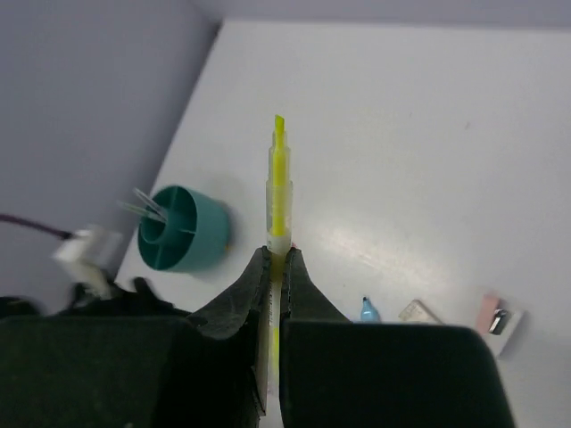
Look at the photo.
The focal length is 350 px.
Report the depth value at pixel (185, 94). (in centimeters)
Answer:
82.8 cm
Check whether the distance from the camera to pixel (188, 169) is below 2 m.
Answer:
yep
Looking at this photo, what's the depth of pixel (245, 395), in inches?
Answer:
2.4 in
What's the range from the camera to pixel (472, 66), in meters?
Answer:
0.480 m
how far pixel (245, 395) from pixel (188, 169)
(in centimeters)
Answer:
69.9 cm
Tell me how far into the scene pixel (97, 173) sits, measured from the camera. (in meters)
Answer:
0.725 m
